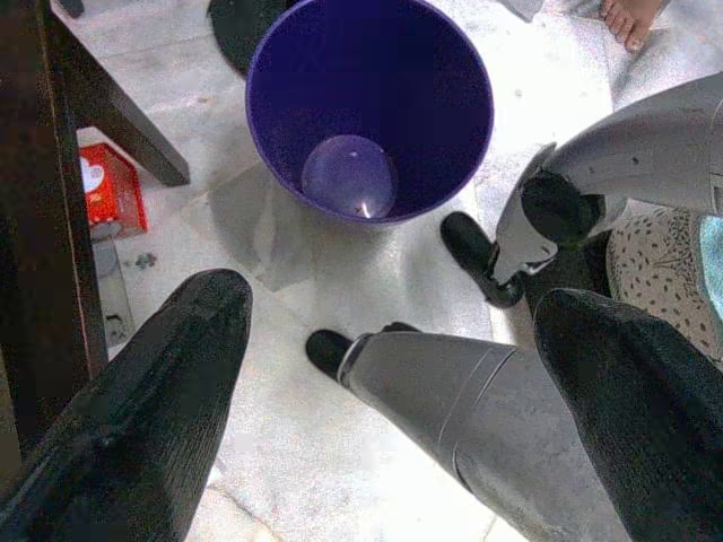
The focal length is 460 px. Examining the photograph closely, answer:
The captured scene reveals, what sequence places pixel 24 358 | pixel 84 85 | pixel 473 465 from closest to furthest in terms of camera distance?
1. pixel 473 465
2. pixel 24 358
3. pixel 84 85

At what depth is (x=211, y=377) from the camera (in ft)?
0.259

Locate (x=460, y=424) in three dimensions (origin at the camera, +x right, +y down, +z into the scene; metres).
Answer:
(0.046, 0.073, 0.219)

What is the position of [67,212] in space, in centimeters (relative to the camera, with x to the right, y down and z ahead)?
(-22.3, -4.4, 34.3)

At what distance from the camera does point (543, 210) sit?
1.525 ft

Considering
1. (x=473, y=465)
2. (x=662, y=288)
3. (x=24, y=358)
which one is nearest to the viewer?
(x=473, y=465)

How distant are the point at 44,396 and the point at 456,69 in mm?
522

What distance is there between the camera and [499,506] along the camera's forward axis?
0.196 metres

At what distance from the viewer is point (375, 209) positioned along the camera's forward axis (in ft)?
2.484

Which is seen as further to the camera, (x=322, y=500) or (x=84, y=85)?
(x=322, y=500)

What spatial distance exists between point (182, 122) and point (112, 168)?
158mm

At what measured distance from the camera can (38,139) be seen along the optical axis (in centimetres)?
34.1

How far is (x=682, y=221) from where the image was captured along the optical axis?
1.594 ft

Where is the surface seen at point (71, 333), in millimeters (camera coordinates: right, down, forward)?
(-213, 46, 333)

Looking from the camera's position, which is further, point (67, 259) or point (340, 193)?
point (340, 193)

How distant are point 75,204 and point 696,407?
41.6 cm

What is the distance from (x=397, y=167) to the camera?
762 mm

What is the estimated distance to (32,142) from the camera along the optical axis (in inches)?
13.36

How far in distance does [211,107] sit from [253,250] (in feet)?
0.821

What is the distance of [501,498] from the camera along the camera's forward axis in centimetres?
19.2

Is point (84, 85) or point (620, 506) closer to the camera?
point (620, 506)

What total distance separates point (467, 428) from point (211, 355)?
0.167 metres

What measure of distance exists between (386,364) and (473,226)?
0.489m
